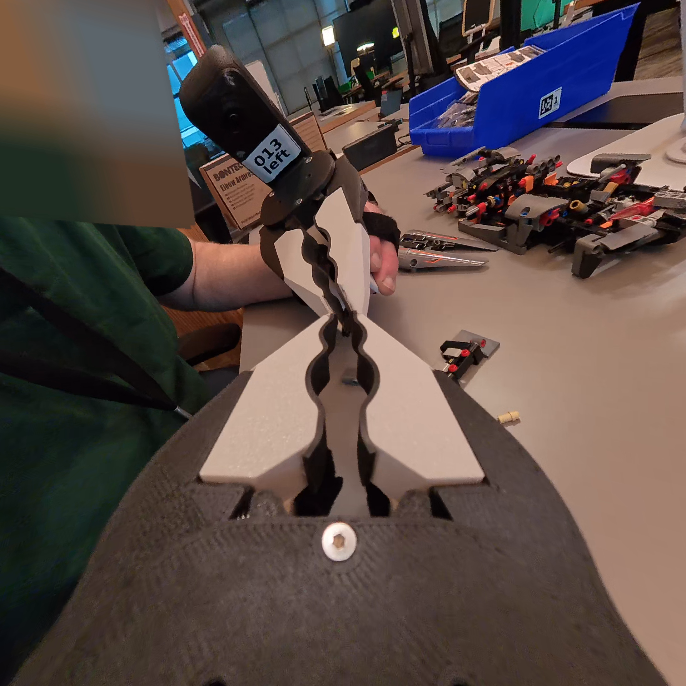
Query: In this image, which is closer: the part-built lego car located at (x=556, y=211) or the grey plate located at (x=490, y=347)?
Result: the grey plate
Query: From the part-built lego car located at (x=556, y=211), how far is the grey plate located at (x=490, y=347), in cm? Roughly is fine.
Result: 15cm
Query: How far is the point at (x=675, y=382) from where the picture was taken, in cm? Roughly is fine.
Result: 16cm
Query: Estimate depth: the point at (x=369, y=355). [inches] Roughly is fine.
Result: 4in
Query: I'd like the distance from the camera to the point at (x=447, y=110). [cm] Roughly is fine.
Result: 58cm
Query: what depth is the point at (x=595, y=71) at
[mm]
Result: 475mm
